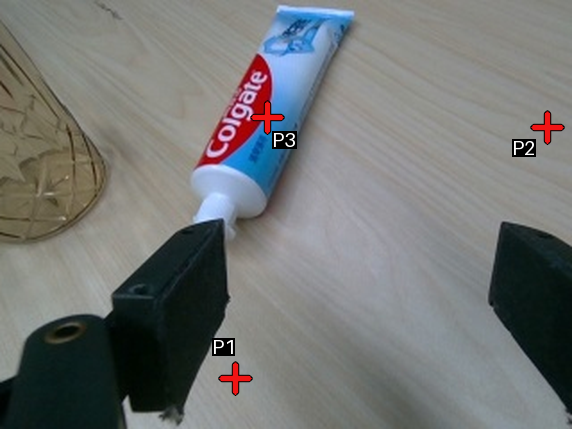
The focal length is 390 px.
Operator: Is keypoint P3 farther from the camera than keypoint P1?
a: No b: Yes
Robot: b: Yes
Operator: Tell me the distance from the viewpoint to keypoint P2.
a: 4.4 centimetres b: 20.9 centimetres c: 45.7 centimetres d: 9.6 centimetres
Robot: b: 20.9 centimetres
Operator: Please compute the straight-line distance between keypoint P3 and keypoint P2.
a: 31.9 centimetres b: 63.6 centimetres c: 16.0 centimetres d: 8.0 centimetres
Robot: c: 16.0 centimetres
